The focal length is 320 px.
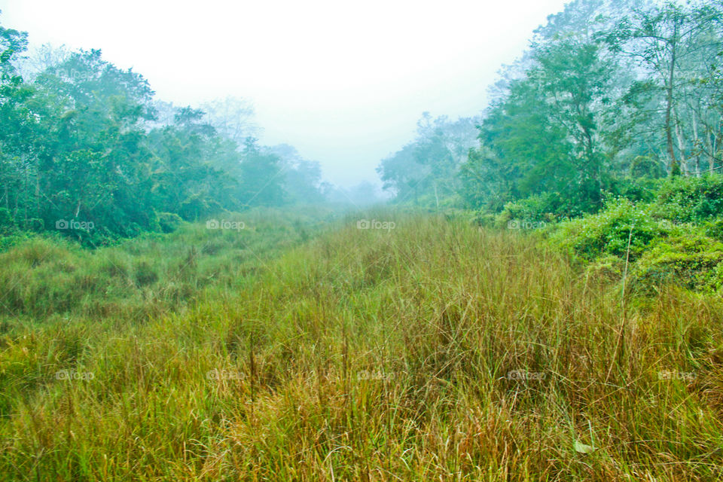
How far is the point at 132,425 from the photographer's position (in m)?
1.85

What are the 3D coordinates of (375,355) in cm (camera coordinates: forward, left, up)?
(220, -10, -80)

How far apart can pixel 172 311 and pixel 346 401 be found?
136 inches

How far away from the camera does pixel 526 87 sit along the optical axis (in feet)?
39.2

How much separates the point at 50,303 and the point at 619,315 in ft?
21.9

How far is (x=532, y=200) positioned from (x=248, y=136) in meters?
27.6

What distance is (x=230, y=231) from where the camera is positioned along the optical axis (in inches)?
477

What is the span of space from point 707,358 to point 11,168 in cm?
1336

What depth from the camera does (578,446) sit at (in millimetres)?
1435

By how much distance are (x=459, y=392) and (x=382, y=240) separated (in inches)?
159

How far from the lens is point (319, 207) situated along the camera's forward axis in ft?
106

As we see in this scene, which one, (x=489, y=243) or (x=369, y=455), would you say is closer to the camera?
(x=369, y=455)

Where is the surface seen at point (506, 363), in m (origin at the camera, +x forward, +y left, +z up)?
(2.06, -0.94, -0.79)

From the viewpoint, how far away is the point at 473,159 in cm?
1675

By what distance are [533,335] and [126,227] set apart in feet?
40.5

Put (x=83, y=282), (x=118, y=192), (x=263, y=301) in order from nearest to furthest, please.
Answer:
(x=263, y=301) < (x=83, y=282) < (x=118, y=192)

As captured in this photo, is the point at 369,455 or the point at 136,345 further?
the point at 136,345

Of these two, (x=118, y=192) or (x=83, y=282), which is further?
(x=118, y=192)

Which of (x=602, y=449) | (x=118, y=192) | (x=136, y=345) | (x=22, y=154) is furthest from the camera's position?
(x=118, y=192)

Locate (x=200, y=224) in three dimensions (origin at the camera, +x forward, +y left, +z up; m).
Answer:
(14.62, 7.42, 0.78)

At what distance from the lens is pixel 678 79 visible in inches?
455

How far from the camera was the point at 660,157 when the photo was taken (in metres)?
16.0

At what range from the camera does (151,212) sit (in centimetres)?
1215
